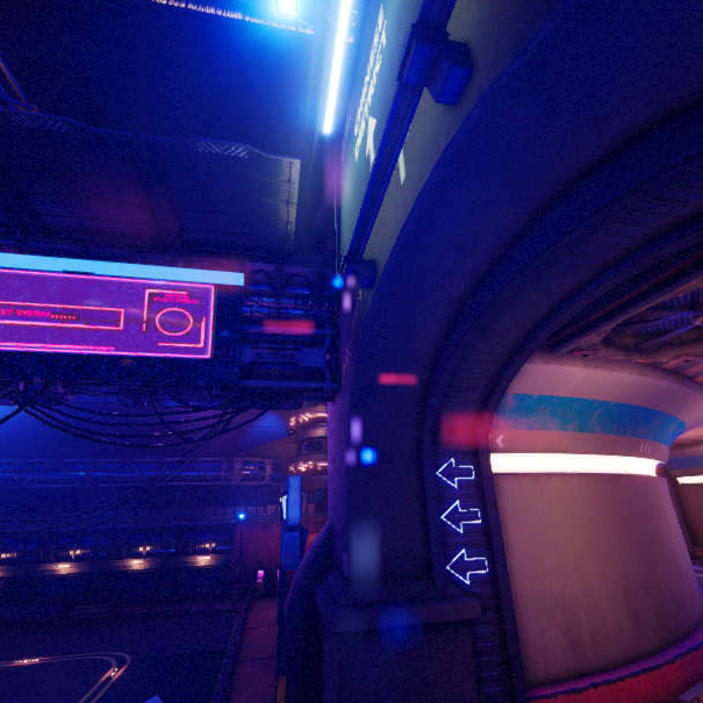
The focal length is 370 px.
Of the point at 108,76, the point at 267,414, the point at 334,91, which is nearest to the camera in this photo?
the point at 334,91

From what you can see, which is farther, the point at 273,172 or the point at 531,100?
the point at 273,172

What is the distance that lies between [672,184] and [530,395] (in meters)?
9.44

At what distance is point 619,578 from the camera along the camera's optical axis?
1410 cm

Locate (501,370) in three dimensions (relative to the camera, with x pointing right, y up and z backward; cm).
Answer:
(483, -61, -1198)

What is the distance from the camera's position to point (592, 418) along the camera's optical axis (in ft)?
49.9

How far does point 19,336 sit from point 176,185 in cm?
708

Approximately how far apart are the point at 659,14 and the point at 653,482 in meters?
21.3

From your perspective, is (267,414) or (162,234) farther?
(267,414)

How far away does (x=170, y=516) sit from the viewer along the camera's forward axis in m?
30.7

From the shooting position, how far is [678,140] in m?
4.87

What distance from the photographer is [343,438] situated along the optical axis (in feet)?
43.0

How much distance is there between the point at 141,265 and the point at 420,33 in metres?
11.3

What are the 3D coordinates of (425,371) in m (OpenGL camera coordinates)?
(2.43, -0.66, -12.13)

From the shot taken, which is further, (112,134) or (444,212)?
(112,134)

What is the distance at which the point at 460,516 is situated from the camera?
1232 centimetres

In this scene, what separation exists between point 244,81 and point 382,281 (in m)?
70.0

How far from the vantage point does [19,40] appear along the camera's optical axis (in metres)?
55.5

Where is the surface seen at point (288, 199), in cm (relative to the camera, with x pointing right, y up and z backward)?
(-193, 466, -1149)

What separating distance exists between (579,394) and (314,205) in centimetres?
1409

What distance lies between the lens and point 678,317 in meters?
10.5

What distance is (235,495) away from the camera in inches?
1269

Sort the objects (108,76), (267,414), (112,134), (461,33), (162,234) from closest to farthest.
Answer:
(461,33)
(112,134)
(162,234)
(267,414)
(108,76)
